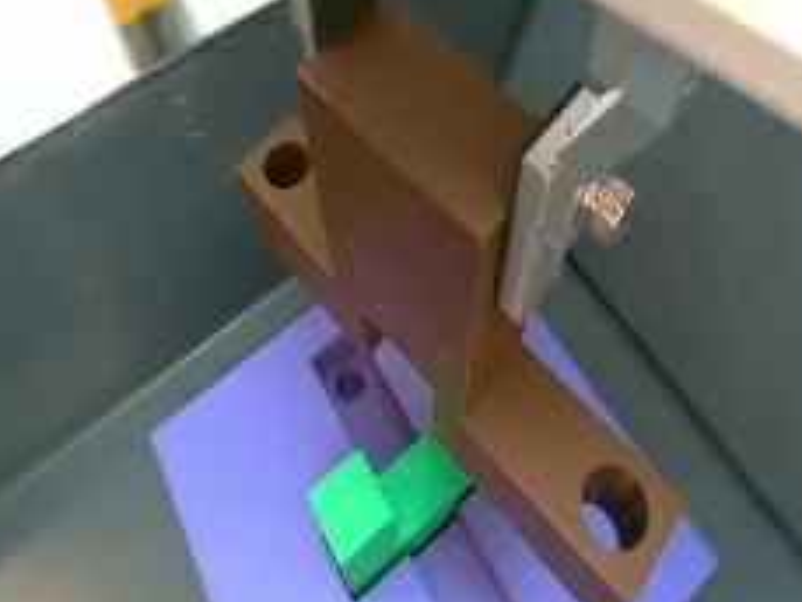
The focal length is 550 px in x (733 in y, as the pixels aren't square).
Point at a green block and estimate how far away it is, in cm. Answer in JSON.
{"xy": [355, 516], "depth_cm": 24.9}
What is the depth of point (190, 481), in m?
0.31
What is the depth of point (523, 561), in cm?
29.1
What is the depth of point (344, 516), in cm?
25.0
